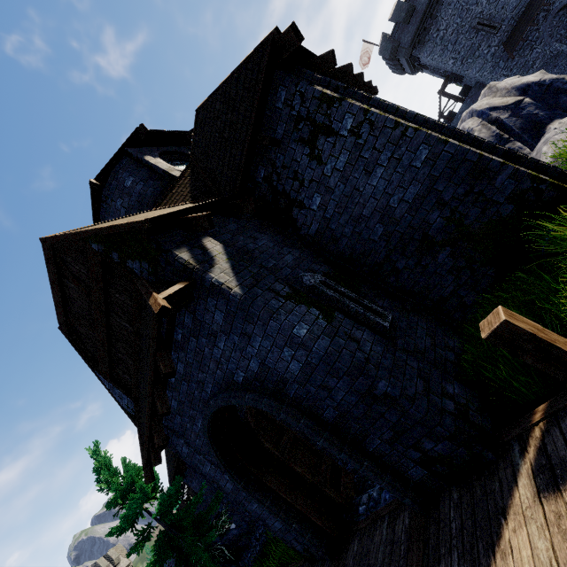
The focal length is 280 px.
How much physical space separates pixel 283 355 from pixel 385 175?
3.91 meters

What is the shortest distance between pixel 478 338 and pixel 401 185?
3297 mm

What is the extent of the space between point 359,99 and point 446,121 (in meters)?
39.2

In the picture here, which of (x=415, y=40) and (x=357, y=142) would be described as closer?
(x=357, y=142)

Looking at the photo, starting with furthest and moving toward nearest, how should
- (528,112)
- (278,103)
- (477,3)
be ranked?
(477,3) → (528,112) → (278,103)

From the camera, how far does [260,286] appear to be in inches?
183

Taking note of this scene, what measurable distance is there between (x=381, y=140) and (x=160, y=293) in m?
4.71

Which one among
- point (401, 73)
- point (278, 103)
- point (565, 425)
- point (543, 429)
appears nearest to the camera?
point (565, 425)

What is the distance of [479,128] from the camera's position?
9.96m

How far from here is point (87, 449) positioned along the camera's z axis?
46.4ft

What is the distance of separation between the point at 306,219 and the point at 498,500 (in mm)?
5529

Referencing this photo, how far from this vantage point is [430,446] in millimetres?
3865

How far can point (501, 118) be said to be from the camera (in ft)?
32.8

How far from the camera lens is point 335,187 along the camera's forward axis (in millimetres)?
6000

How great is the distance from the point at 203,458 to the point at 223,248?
223 inches

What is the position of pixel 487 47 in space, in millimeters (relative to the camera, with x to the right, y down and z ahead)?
(18976, -21939, 26344)

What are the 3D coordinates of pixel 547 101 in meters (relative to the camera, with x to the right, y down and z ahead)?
(8.70, -6.01, 9.36)

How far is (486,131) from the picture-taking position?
32.0 feet

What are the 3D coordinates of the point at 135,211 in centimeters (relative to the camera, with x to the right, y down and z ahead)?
(-509, -248, 973)

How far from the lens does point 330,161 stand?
19.1 feet

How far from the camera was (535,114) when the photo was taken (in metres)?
9.43

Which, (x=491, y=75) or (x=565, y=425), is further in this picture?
(x=491, y=75)

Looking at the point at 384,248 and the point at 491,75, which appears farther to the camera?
the point at 491,75
